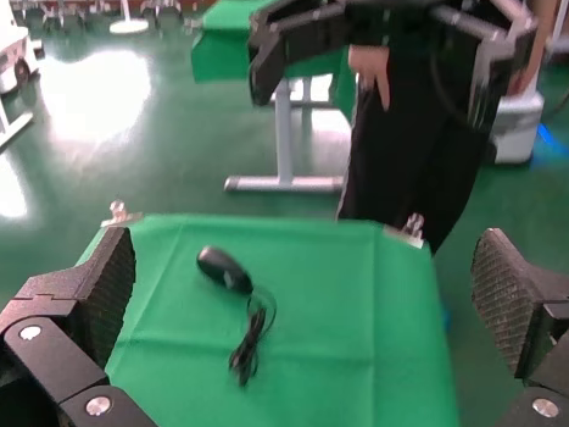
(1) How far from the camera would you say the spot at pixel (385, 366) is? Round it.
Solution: 68 centimetres or so.
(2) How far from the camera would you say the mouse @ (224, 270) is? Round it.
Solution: 79 centimetres or so.
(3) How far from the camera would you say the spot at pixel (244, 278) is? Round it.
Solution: 78 centimetres or so.
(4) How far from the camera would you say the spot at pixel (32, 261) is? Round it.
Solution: 199 centimetres or so.
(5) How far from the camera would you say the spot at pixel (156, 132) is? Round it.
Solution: 281 centimetres or so.
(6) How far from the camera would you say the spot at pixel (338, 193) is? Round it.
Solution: 228 centimetres or so.
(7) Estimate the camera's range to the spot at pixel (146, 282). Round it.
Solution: Roughly 82 centimetres from the viewpoint.
